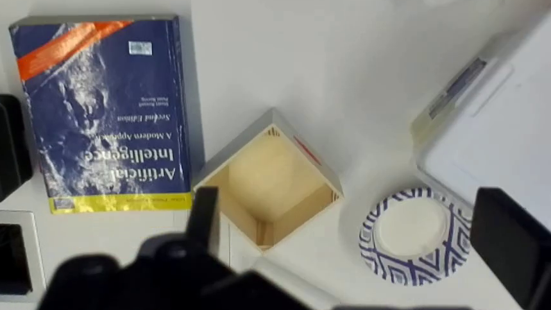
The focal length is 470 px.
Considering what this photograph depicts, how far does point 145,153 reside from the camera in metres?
0.57

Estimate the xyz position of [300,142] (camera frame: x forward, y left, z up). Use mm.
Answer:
(604, -31, 16)

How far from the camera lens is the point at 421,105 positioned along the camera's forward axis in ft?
2.00

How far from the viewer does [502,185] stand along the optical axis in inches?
18.66

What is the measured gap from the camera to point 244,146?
566mm

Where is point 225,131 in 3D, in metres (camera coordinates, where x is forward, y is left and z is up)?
(0.621, 0.067, 0.032)

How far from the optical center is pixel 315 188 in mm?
652

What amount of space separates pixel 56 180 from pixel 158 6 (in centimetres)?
24.6

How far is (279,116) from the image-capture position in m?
0.61

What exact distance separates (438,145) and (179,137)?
0.29m

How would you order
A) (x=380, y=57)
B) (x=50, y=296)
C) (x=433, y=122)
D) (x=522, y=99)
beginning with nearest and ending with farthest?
(x=50, y=296) → (x=522, y=99) → (x=433, y=122) → (x=380, y=57)

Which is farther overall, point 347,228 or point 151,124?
point 347,228

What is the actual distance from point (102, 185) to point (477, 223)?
19.87 inches

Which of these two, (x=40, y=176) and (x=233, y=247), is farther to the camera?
(x=233, y=247)

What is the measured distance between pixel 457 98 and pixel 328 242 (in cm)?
28.4

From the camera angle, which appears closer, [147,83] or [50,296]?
[50,296]

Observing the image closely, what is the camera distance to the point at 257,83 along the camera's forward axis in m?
0.60

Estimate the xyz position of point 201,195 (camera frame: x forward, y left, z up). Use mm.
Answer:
(148, 23, -13)

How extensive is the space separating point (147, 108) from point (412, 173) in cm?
36.0

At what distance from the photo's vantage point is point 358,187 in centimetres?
65.6

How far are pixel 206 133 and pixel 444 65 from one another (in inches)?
12.30

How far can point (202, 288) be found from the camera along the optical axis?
9.8cm

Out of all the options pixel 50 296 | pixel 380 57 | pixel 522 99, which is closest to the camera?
pixel 50 296
